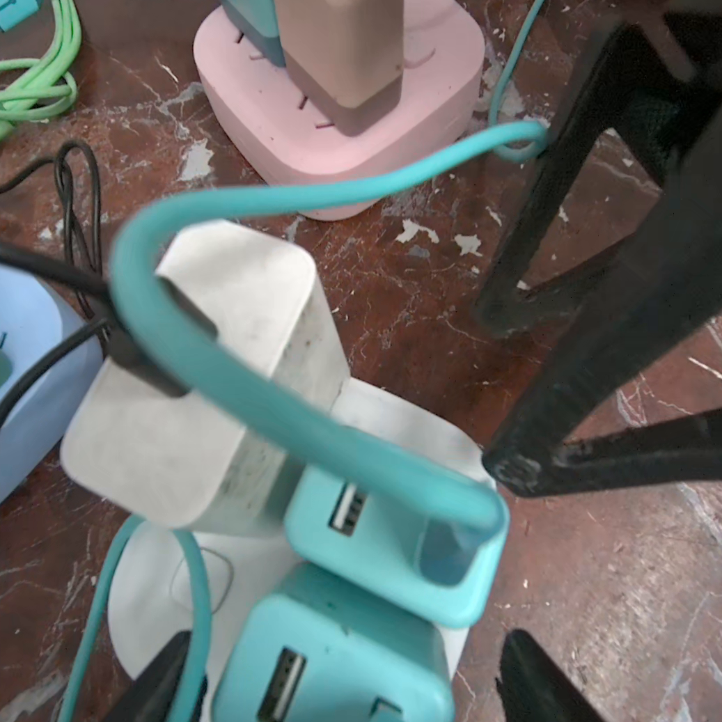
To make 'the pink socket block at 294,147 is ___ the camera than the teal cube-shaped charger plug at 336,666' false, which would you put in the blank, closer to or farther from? Closer to.
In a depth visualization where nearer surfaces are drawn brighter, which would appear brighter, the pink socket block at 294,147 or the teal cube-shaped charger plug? The teal cube-shaped charger plug.
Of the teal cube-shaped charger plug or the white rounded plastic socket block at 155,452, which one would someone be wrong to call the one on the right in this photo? The white rounded plastic socket block.
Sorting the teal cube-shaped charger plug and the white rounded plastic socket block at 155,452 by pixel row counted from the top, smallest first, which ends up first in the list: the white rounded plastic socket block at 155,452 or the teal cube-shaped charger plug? The white rounded plastic socket block.
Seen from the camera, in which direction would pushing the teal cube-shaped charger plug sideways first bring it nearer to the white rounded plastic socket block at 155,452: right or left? Left.
